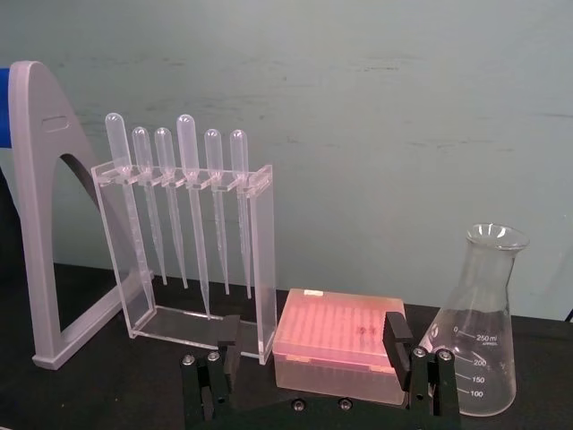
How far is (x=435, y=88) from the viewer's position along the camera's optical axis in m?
0.591

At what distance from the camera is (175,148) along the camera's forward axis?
726 millimetres

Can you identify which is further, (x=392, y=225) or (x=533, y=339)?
(x=392, y=225)

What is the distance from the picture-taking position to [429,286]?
749 mm

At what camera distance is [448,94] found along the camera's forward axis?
59.1 centimetres

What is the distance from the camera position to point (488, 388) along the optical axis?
278 millimetres

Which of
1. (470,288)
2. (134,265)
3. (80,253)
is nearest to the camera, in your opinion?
(470,288)

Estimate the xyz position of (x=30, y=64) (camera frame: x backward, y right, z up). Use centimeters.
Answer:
(-29.1, -21.2, 12.6)

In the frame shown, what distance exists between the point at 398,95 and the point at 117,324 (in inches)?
21.68

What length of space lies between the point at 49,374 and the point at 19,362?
0.146 ft

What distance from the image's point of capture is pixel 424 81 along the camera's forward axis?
0.590 metres

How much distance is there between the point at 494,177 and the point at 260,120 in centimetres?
44.3

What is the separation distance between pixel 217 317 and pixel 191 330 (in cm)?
3.5

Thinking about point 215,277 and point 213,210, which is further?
point 215,277

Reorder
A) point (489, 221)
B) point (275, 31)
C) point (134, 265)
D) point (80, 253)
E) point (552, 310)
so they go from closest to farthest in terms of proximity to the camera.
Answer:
point (134, 265) → point (275, 31) → point (489, 221) → point (552, 310) → point (80, 253)

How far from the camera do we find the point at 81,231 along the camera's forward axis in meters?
0.877

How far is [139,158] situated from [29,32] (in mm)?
623

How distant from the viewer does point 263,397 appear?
31.1 cm

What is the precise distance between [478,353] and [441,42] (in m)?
0.492

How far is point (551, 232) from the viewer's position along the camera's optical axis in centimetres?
65.5

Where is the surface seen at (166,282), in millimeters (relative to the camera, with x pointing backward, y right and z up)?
(-487, -164, -92)

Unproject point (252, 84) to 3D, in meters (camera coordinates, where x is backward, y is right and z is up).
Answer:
(-0.651, -0.061, 0.243)

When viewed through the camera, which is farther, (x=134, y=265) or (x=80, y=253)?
(x=80, y=253)
